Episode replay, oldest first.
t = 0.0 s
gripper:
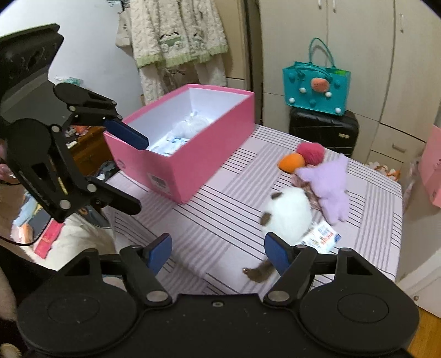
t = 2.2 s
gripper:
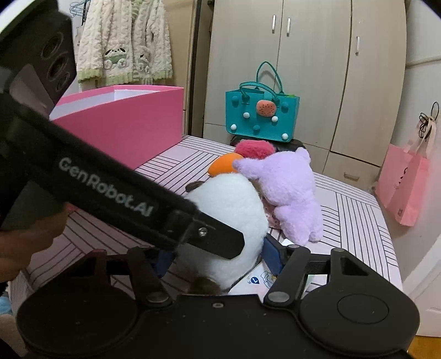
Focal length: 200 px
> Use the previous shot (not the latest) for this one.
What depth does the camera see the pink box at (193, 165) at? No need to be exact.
0.34 m
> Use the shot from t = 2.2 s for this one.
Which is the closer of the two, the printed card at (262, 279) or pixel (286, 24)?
The printed card at (262, 279)
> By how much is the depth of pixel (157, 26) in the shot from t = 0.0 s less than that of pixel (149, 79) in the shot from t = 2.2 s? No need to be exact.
0.25 m
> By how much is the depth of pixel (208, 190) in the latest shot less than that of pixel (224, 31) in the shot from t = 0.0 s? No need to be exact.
0.86 m
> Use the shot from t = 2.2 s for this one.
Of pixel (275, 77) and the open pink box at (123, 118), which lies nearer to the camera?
The open pink box at (123, 118)
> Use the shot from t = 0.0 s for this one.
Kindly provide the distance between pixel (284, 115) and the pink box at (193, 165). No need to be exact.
0.99 m
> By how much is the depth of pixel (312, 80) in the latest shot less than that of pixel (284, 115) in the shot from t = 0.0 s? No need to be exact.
0.32 m
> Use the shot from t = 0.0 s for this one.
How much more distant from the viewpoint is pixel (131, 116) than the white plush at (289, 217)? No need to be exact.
0.16 m
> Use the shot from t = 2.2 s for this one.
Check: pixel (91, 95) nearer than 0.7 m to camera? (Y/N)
Y
